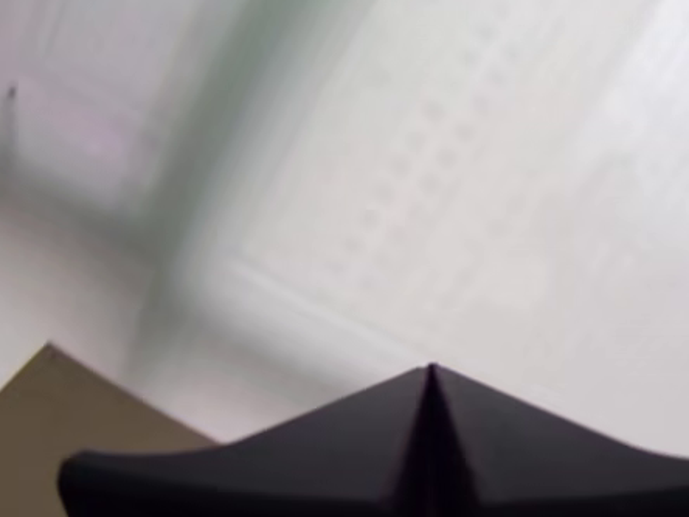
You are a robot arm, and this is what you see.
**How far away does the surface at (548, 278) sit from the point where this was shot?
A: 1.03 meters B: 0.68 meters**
B

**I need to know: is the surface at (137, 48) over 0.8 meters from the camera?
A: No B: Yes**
A

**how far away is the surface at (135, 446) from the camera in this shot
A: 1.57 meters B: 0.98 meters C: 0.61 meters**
C

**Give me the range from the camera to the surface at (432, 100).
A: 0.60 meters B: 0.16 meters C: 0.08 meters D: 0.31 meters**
A

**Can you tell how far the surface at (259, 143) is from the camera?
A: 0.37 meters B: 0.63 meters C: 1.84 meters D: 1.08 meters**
B

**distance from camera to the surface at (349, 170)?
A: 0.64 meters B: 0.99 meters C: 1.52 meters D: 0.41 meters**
A

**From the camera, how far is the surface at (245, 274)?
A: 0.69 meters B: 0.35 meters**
A

